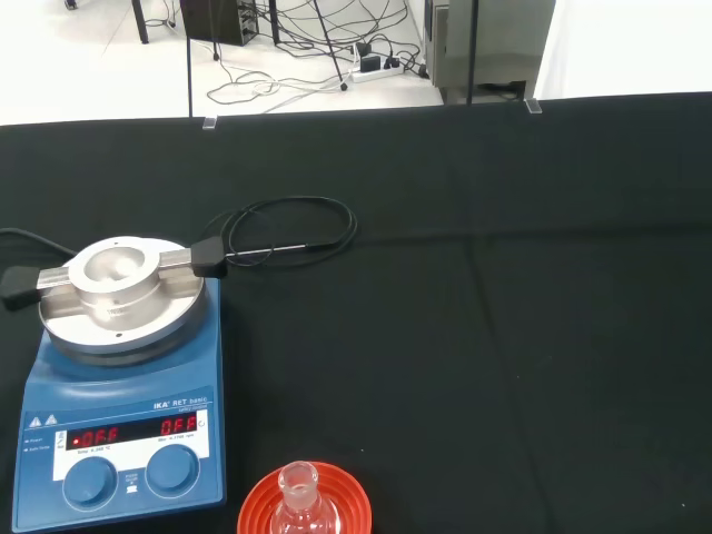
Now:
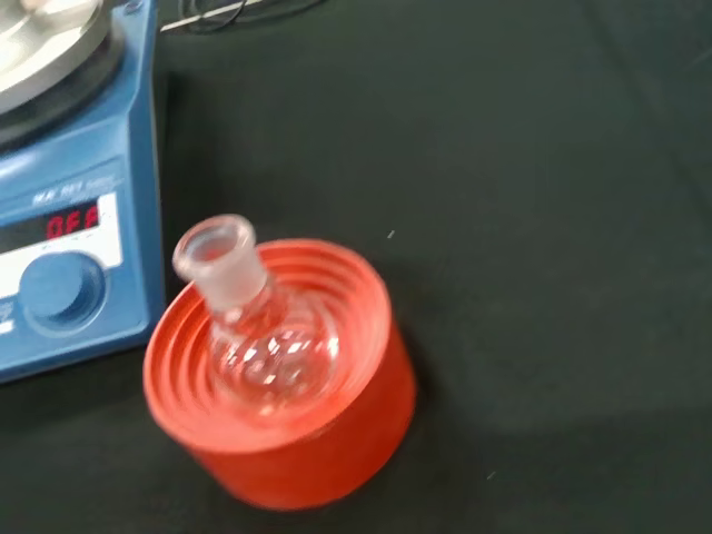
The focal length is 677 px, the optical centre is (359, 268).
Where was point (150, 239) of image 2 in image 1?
[223, 440]
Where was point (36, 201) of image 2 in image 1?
[155, 407]
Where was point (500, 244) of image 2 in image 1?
[424, 469]
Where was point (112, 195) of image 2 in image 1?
[205, 410]
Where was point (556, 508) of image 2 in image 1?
out of view
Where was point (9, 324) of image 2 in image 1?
[134, 487]
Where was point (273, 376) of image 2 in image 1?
out of view
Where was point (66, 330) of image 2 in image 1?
[170, 496]
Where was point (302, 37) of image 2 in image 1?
[307, 289]
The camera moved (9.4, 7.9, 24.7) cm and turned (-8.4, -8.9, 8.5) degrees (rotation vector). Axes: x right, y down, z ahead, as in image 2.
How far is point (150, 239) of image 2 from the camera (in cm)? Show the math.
In image 1: (223, 440)
Lens distortion: small
With the camera's turn undone = (223, 440) rotated by (8.4, 8.9, -8.5) degrees = (350, 345)
Parallax in x = 350 - 150 = 200 px
Pixels from centre = 350 - 359 = -9 px
Depth = (focal length · move right - pixels from centre · move ahead) / parallax = (677 · 9.4 - (-9) · 24.7) / 200 = (6363.8 - (-222.3)) / 200 = 6586.1 / 200 = 32.9 cm
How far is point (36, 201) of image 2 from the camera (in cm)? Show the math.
In image 1: (155, 407)
Lens distortion: small
With the camera's turn undone = (155, 407) rotated by (8.4, 8.9, -8.5) degrees = (282, 323)
Parallax in x = 282 - 36 = 246 px
Pixels from centre = 282 - 359 = -77 px
Depth = (focal length · move right - pixels from centre · move ahead) / parallax = (677 · 9.4 - (-77) · 24.7) / 246 = (6363.8 - (-1901.9)) / 246 = 8265.7 / 246 = 33.6 cm
